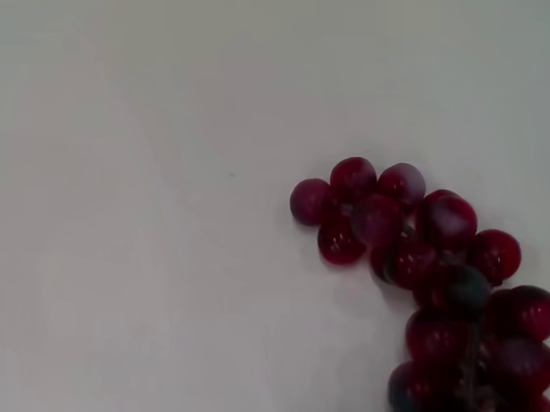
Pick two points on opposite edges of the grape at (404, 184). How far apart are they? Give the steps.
Physical span ~ 1.6 cm
Opposite edges: (384, 172), (423, 195)
Span in pixels = sqrt((423 - 384)**2 + (195 - 172)**2) = 45 px
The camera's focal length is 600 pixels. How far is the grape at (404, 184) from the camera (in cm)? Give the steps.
Distance = focal length * physical span / span in pixels = 600 * 1.6 / 45 = 21.3 cm
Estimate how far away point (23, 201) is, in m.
0.243
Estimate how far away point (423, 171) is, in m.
0.229
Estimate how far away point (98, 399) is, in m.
0.216
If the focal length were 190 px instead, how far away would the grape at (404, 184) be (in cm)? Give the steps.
Distance = focal length * physical span / span in pixels = 190 * 1.6 / 45 = 6.8 cm
